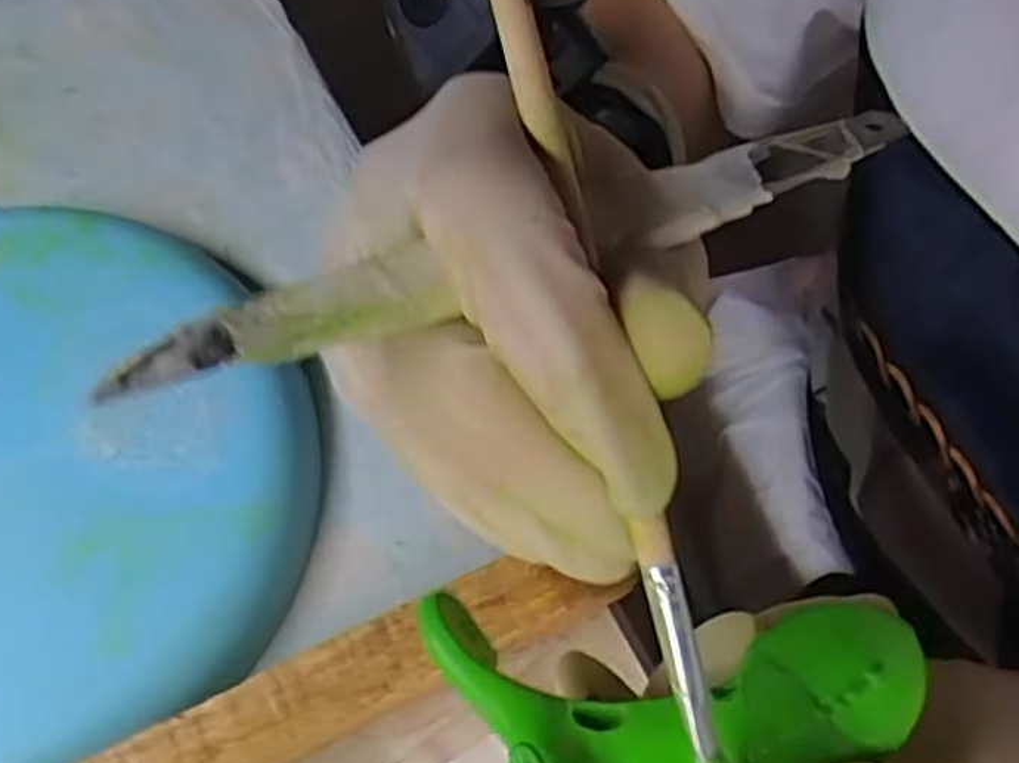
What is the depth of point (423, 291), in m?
0.141
